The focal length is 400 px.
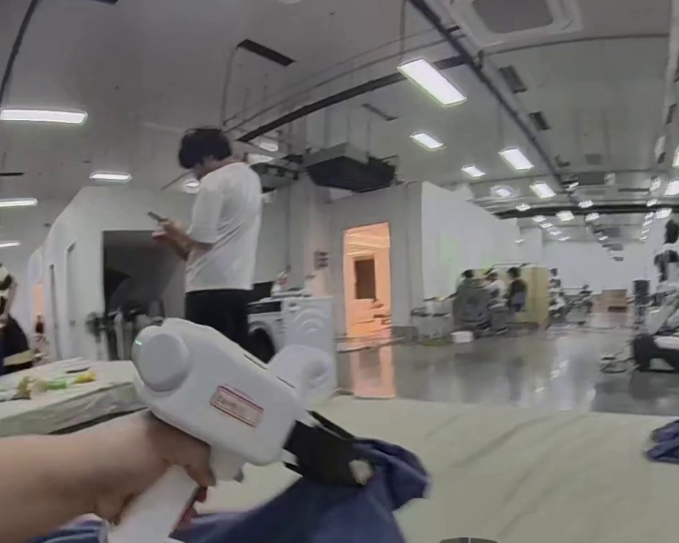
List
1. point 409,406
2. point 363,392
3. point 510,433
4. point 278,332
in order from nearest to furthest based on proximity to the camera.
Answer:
1. point 510,433
2. point 409,406
3. point 278,332
4. point 363,392

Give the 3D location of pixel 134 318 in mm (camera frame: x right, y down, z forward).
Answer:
(-3455, 567, 6387)

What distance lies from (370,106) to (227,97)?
295.1 centimetres

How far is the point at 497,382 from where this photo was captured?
3.547 m

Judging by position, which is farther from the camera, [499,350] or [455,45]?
[499,350]

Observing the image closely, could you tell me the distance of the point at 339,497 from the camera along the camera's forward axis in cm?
33.8

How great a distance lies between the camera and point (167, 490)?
26.0 centimetres

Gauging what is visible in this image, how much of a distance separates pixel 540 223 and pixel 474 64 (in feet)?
13.588

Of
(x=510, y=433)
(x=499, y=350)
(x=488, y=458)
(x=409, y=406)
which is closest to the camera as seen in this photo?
(x=488, y=458)

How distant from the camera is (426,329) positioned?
7.136m

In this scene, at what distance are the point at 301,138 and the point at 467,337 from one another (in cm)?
540.4

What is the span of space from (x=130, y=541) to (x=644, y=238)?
8.504 meters

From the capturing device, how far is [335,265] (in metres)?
8.637

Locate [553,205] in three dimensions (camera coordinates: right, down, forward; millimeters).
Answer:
(4246, -1562, 7552)

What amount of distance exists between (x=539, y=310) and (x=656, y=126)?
4.804 metres

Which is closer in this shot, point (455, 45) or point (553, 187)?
point (455, 45)

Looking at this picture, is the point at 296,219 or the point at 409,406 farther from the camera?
the point at 296,219

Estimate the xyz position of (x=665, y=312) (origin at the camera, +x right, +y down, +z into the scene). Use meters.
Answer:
(3.166, 0.239, 3.077)

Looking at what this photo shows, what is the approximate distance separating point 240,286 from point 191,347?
1.691 meters

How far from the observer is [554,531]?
399mm

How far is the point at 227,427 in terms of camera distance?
0.883 ft

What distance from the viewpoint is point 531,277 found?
691.3 centimetres

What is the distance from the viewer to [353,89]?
18.334 feet
